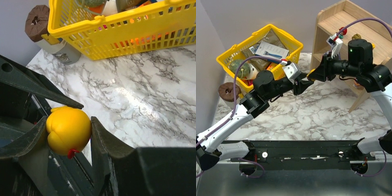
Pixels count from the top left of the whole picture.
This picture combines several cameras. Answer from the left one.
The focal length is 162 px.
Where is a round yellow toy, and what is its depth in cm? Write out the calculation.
Position in the image: (68, 129)
Edges: (62, 155), (73, 108)
Apparent span = sqrt((73 - 62)**2 + (155 - 108)**2) = 48 px
Real span ~ 3.7 cm
Depth = focal length * real span / apparent span = 162 * 3.7 / 48 = 12.5 cm
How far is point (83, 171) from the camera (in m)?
0.546
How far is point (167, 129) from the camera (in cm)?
46.4
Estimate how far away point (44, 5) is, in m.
0.508
